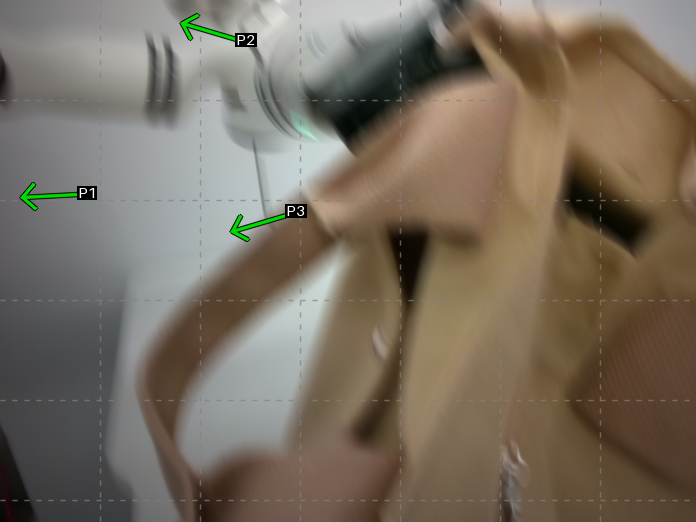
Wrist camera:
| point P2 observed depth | 80.2 centimeters |
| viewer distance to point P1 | 79.9 centimeters |
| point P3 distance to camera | 89.0 centimeters |
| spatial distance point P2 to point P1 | 28.4 centimeters |
